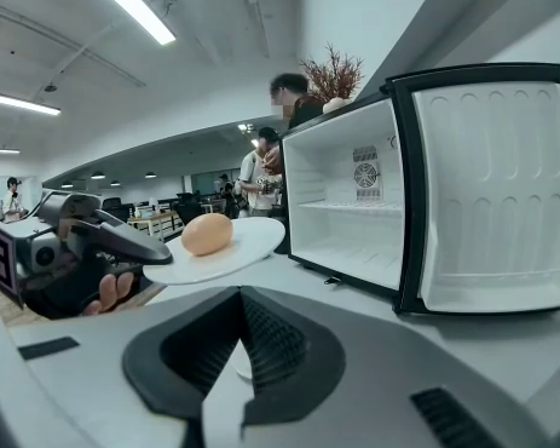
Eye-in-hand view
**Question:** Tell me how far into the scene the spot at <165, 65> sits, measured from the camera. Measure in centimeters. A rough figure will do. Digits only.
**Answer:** 202

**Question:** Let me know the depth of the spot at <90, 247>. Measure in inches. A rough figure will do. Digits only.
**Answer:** 5

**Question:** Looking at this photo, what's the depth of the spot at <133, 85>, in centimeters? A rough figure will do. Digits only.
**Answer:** 224

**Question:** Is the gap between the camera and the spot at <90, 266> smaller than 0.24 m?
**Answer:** Yes

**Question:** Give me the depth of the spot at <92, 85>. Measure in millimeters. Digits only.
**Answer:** 1737

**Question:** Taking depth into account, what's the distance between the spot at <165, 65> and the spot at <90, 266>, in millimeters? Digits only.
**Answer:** 3719

